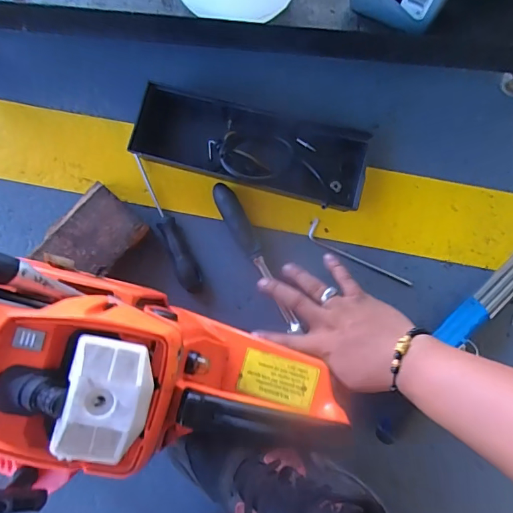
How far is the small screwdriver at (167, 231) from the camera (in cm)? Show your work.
Opposite edges: (136, 153), (192, 293)
Physical span parallel to the image plane: about 18.6 cm
Apparent span = sqrt((192 - 136)^2 + (293 - 153)^2) = 151 px
Focal length: about 440 px
Distance = focal length * physical span / apparent span = 440 * 18.6 / 151 = 54.2 cm
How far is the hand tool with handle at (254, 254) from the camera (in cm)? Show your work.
Opposite edges: (217, 183), (295, 333)
Physical span parallel to the image plane: about 20.5 cm
Apparent span = sqrt((295 - 217)^2 + (333 - 183)^2) = 169 px
Distance = focal length * physical span / apparent span = 440 * 20.5 / 169 = 53.4 cm
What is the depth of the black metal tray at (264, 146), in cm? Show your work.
Opposite edges: (135, 121), (363, 173)
Physical span parallel to the image plane: about 29.2 cm
Apparent span = sqrt((363 - 135)^2 + (173 - 121)^2) = 234 px
Distance = focal length * physical span / apparent span = 440 * 29.2 / 234 = 54.9 cm
